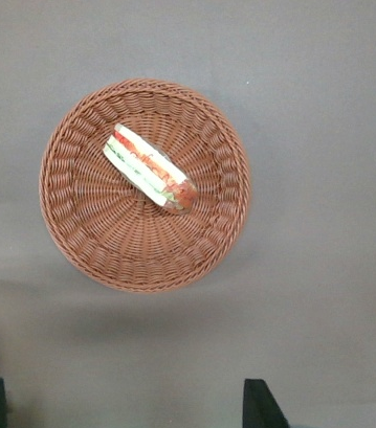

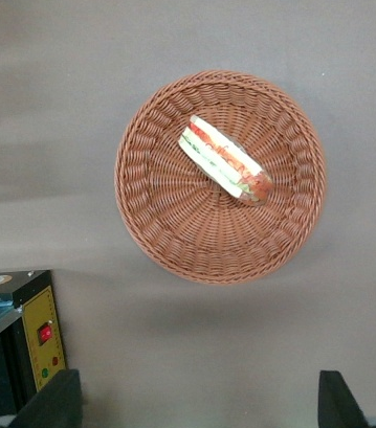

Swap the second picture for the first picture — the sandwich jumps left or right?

left

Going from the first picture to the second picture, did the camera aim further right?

no

